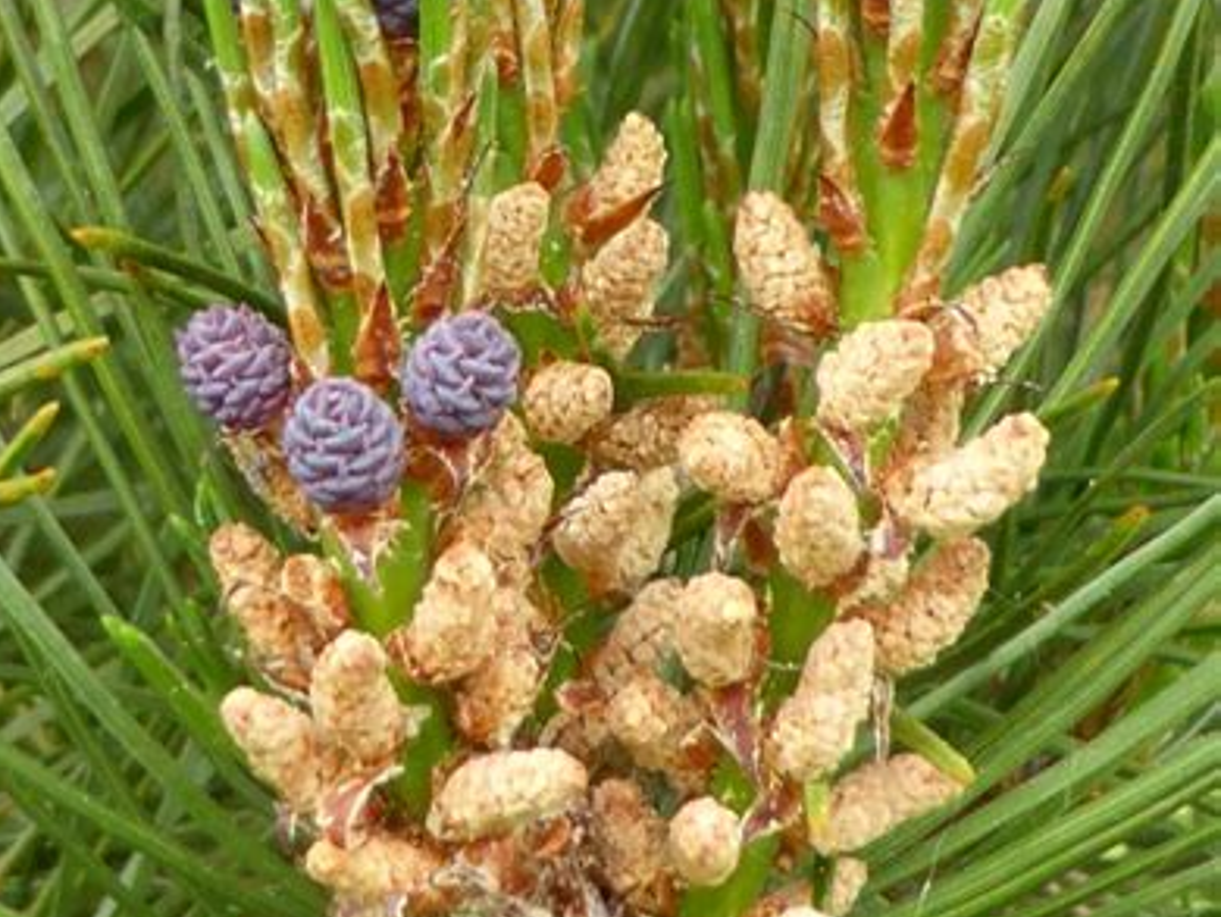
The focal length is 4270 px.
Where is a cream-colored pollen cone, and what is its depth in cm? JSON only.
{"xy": [505, 793], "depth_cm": 36.3}
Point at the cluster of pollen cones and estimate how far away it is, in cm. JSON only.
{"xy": [637, 671], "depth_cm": 39.5}
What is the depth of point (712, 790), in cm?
38.8
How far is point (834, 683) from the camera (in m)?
0.37
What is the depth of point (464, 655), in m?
0.37
